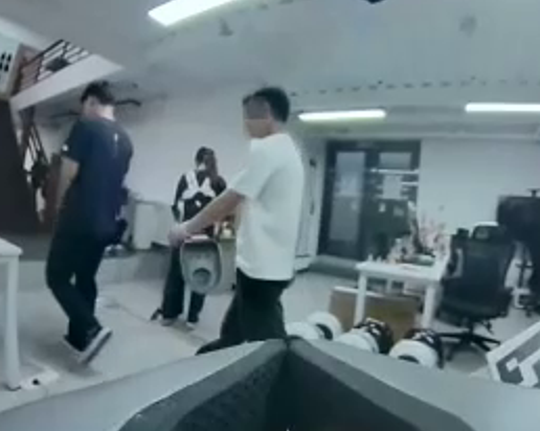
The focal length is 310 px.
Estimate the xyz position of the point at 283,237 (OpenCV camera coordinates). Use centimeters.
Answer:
(6.0, 9.9, 140.4)

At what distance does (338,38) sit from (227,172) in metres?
2.124

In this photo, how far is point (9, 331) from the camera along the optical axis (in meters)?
1.289

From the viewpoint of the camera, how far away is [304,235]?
5596mm

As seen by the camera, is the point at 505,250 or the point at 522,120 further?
the point at 522,120

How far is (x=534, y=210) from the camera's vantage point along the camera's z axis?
387.2 centimetres

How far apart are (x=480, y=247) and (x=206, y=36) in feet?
11.259

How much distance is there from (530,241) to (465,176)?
4.628 ft

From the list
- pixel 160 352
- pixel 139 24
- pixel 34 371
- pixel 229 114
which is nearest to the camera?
pixel 34 371

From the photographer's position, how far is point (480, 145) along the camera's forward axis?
14.458 feet

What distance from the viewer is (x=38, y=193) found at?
475.7 cm

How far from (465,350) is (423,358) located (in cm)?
126.0

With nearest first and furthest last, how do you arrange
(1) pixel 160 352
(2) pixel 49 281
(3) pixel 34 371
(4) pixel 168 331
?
(3) pixel 34 371, (2) pixel 49 281, (1) pixel 160 352, (4) pixel 168 331

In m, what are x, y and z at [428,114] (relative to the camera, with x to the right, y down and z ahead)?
(2.302, -1.453, 4.153)

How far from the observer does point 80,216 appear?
65.57 inches

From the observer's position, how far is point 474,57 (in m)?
2.669

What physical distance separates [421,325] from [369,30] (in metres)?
2.562

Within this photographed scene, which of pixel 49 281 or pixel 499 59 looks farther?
pixel 499 59

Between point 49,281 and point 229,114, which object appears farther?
point 229,114

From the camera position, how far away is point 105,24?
280.0 cm

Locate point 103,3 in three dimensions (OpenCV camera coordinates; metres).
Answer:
(-1.606, -1.984, 2.430)

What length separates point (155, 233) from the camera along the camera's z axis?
453.7cm

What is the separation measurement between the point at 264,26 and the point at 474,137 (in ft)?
12.779
